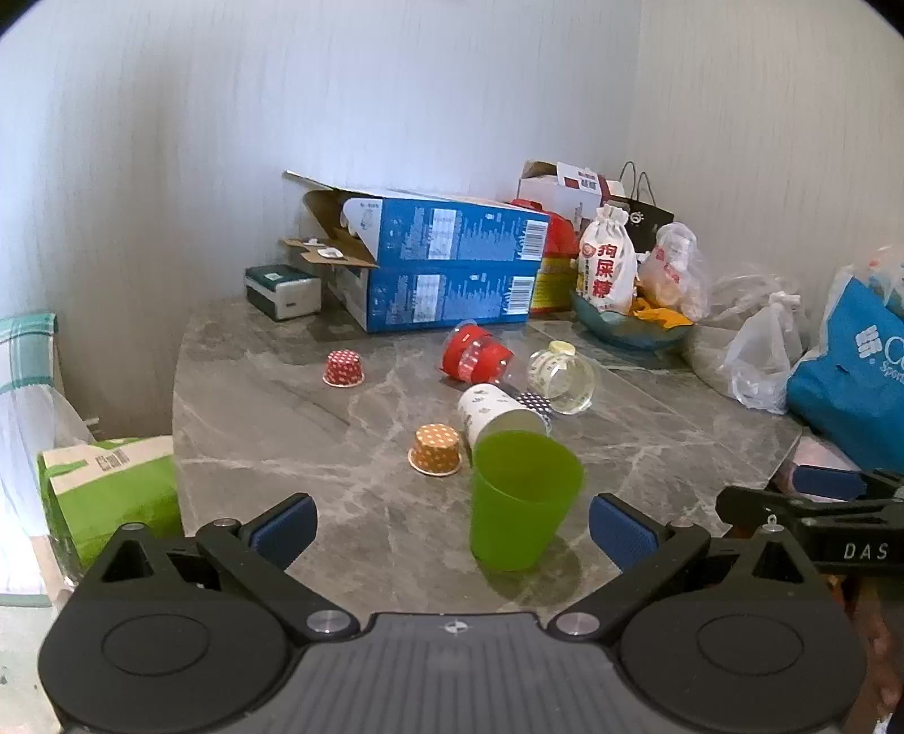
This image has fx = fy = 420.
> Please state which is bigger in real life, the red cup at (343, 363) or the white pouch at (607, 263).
The white pouch
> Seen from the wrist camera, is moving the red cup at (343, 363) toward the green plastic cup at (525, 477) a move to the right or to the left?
Right
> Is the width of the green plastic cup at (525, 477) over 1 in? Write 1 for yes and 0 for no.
1
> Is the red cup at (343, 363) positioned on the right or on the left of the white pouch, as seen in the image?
Left
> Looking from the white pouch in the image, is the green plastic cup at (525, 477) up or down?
Down
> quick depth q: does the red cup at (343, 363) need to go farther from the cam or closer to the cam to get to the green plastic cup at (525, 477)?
Closer
